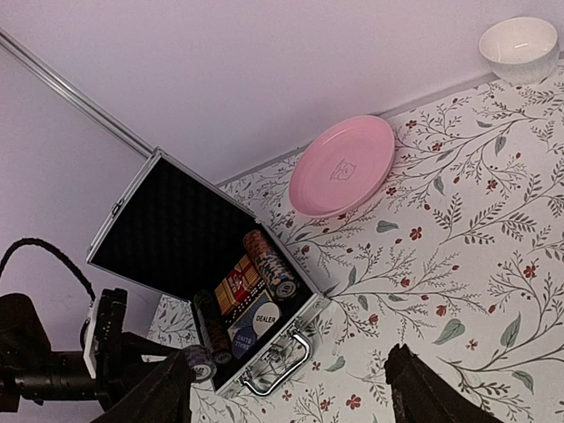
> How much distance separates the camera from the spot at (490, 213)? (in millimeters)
279 mm.
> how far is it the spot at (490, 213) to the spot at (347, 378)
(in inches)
9.2 in.
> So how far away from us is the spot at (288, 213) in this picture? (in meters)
0.534 m.
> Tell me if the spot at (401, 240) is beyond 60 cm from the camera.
No.
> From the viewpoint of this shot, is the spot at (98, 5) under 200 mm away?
No.
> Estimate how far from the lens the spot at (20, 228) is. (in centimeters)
53.4 cm.
